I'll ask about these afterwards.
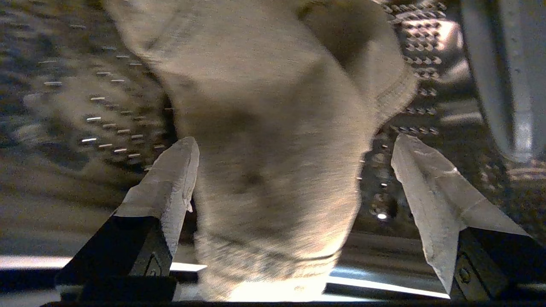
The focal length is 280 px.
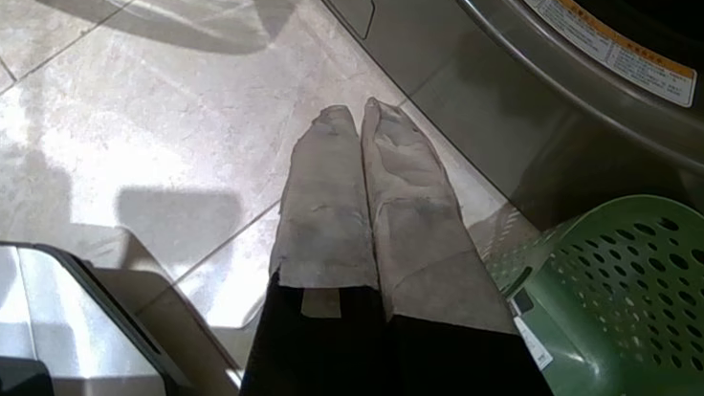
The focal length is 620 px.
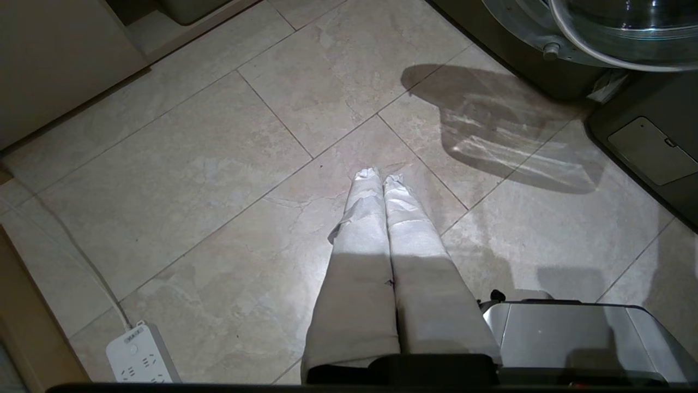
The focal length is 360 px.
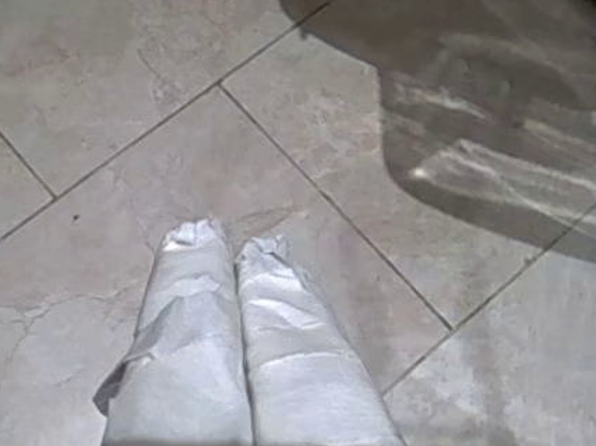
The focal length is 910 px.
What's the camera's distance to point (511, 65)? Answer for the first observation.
25.6 centimeters.
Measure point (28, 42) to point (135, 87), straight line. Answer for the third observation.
23.4 centimeters.
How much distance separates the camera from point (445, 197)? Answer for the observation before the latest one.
84.6 centimeters.
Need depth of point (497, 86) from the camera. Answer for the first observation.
26.6 centimeters.
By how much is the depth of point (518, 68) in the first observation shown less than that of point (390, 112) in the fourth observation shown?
69.7 centimeters.
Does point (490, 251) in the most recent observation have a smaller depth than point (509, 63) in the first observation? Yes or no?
No.
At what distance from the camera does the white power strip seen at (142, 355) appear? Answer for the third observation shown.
70.9 centimeters.
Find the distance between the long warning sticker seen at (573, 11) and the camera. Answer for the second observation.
47.3 centimeters.
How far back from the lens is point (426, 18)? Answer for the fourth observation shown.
100.2 centimeters.
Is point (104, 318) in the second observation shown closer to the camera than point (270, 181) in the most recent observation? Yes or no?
Yes.
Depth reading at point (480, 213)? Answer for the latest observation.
92.4 centimeters.
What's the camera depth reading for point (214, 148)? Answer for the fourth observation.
89.8 centimeters.
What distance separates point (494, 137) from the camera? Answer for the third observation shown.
90.0 centimeters.
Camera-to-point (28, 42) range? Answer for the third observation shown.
68.1 centimeters.
